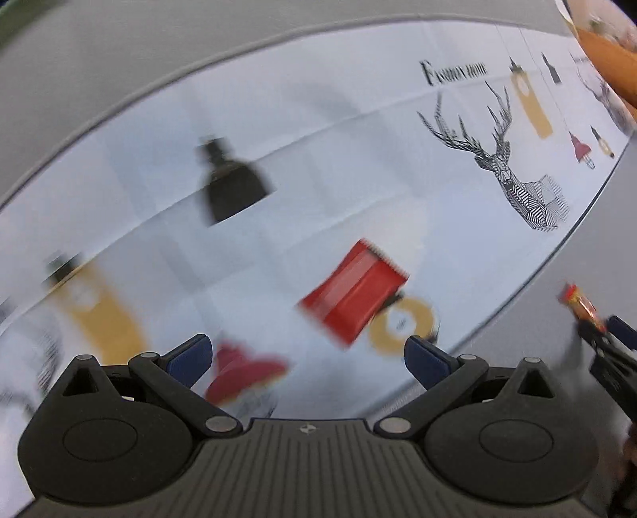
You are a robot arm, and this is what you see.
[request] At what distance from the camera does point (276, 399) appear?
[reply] 8.0in.
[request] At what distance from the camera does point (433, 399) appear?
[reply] 2.7in.
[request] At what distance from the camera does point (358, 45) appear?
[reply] 8.2in.
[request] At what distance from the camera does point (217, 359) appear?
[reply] 8.6in.
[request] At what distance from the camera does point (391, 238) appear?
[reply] 9.9in.
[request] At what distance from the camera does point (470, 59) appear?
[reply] 9.7in.
